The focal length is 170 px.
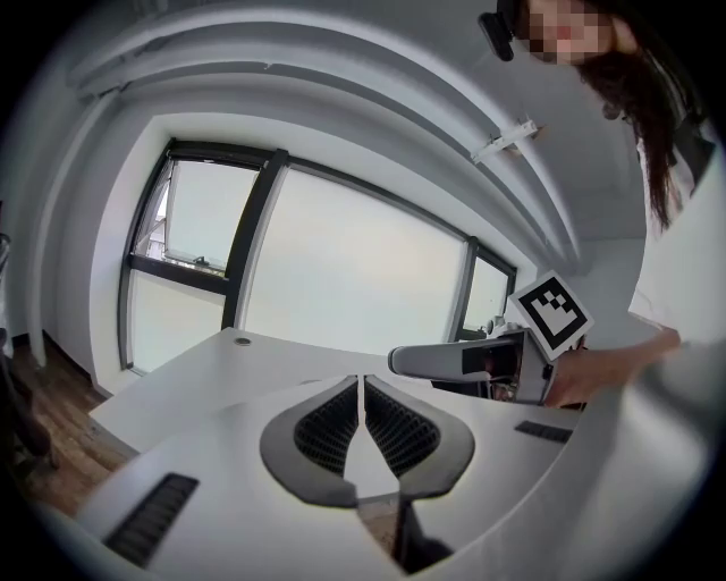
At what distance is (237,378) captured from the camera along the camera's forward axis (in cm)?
32.5

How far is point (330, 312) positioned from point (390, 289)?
17.31 inches

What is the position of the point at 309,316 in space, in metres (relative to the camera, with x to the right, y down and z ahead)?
(-0.340, 0.159, 1.023)

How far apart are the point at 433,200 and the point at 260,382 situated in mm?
1300

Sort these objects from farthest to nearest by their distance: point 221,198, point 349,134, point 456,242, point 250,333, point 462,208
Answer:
point 456,242 > point 462,208 > point 221,198 > point 349,134 > point 250,333

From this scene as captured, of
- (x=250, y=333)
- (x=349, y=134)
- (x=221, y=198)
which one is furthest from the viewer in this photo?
(x=221, y=198)

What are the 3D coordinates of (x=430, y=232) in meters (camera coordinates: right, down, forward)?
(0.524, -0.463, 1.267)

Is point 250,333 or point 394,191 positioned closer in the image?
point 250,333

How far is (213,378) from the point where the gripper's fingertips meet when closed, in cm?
41.6

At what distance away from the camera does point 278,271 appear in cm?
95.1

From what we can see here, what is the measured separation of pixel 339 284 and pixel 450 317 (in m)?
0.99

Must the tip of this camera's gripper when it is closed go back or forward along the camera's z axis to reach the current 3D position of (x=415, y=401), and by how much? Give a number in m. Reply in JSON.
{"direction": "back", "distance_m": 0.037}

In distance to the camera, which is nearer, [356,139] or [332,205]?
[356,139]

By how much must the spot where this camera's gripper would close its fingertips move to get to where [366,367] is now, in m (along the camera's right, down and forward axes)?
(0.002, 0.234, 0.498)

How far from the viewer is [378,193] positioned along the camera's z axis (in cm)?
105.8

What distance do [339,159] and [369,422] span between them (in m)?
1.15

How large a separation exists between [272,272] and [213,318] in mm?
457

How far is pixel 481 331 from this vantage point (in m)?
1.51

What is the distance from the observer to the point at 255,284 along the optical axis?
0.92 metres

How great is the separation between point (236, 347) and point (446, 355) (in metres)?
0.59

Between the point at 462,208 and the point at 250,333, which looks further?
the point at 462,208

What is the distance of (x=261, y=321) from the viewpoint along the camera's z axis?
0.94m

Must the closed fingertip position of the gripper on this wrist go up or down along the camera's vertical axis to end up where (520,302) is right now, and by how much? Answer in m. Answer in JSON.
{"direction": "up", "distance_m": 0.043}

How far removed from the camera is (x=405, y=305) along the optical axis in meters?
1.23

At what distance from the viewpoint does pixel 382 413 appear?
0.273 feet

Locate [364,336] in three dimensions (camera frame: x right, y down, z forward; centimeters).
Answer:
(0.3, 31.6, 114.7)

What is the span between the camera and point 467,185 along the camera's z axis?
972mm
